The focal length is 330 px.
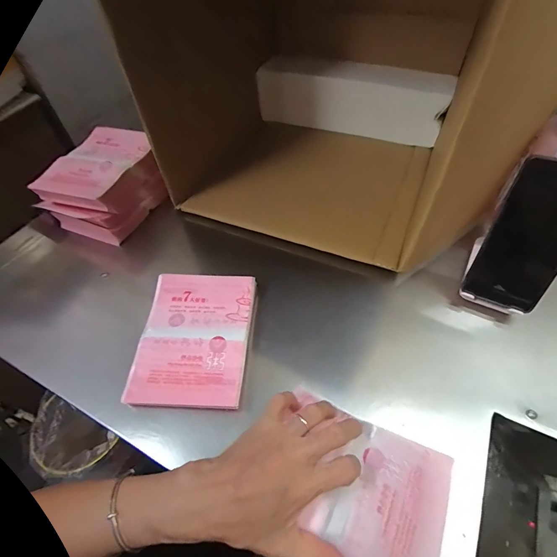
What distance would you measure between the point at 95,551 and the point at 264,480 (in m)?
0.152

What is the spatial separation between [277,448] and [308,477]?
34mm

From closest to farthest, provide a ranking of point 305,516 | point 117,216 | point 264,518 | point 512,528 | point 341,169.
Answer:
point 264,518
point 305,516
point 512,528
point 117,216
point 341,169

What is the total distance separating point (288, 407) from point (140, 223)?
0.370 m

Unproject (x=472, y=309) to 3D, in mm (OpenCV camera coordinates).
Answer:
(243, 39, 411)

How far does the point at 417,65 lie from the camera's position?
0.794m

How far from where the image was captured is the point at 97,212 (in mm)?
462

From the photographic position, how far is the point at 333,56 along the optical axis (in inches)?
29.30

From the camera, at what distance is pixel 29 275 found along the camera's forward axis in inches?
30.52

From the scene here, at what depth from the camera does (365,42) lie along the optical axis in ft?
2.434

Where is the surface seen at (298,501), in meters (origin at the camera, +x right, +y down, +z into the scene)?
(0.015, 0.177, 0.260)

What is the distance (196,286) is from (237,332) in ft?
0.292

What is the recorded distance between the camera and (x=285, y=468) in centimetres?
26.5

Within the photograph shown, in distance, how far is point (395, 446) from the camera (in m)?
0.311

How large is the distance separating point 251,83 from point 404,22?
1.258ft

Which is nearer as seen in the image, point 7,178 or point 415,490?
point 415,490

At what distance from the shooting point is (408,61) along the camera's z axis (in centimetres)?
79.0

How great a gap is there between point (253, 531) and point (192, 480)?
2.39 inches

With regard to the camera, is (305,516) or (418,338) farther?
(418,338)

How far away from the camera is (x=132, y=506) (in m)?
0.266

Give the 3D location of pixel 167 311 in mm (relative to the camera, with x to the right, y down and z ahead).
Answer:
(-137, 41, 406)

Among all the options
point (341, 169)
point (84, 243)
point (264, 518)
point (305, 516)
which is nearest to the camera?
point (264, 518)

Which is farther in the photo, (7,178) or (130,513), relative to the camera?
(7,178)
